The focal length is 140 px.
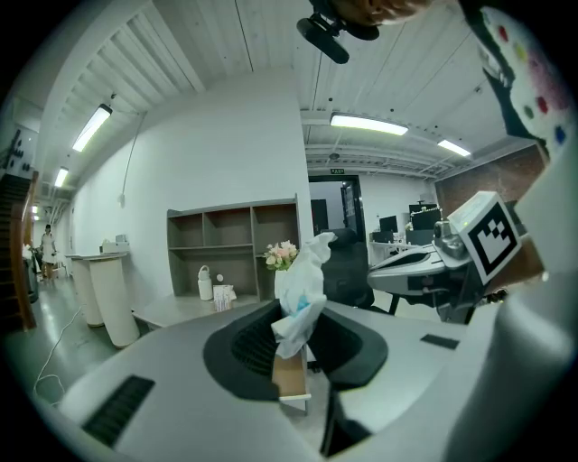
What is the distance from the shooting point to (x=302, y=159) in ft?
2.781

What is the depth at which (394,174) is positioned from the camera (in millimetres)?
3221

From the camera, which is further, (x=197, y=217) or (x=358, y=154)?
(x=358, y=154)

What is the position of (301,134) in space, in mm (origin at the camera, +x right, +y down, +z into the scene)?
(82, -691, 858)

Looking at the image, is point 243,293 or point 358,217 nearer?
point 243,293

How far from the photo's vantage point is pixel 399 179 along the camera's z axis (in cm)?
320.7

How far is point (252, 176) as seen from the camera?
2.785ft

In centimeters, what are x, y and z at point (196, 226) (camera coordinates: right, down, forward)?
(-65.3, -2.5, 84.1)

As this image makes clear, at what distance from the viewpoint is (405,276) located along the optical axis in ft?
0.394

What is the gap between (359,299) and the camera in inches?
37.78

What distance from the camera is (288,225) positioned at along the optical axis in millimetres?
831

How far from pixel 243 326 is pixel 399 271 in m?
0.170

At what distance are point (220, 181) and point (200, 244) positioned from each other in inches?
17.88

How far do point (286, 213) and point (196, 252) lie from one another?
2.253ft

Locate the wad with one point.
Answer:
(301, 285)

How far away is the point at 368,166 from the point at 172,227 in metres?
4.054

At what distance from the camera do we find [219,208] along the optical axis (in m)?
0.730

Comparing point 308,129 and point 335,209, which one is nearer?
point 308,129
